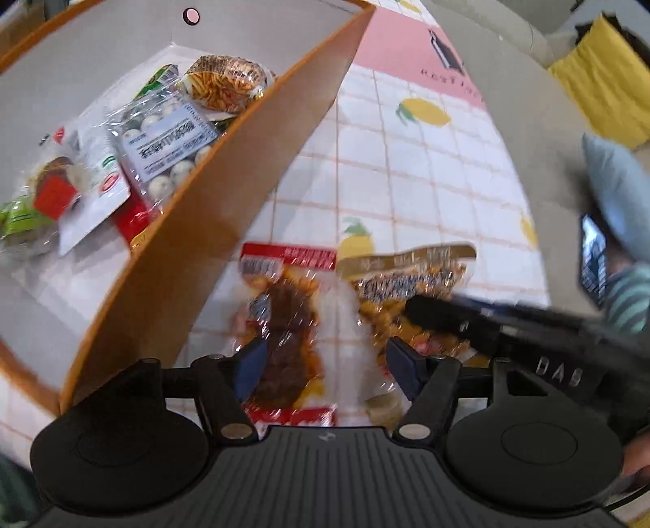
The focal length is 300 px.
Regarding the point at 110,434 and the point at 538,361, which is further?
the point at 538,361

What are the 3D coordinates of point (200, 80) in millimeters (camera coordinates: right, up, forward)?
(-96, 147, 187)

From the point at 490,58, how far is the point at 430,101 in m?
0.389

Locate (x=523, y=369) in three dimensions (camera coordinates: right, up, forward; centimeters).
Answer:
(6.3, -3.2, 7.8)

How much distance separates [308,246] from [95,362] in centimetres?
16.6

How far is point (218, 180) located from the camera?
0.102 metres

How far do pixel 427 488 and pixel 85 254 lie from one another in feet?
0.743

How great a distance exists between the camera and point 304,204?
226 mm

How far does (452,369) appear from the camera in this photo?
87mm

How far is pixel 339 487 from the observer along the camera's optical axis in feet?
0.150

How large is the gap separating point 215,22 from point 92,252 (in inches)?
9.65

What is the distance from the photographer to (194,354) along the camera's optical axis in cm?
17.3

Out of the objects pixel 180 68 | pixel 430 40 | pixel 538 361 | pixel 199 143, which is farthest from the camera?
pixel 430 40

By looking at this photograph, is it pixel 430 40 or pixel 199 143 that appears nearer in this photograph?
pixel 199 143

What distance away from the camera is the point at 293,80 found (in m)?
0.114

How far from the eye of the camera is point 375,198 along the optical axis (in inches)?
9.69

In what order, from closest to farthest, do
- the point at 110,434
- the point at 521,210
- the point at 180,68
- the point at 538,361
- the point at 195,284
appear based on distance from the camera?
the point at 110,434, the point at 538,361, the point at 195,284, the point at 180,68, the point at 521,210

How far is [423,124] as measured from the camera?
30.0 centimetres

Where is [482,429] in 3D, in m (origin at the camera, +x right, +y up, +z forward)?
(0.036, -0.037, 0.056)

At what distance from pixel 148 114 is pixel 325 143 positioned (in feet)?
0.494

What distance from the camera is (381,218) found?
0.241 metres

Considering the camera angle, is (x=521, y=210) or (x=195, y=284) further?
(x=521, y=210)

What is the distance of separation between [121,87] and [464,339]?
0.350 m
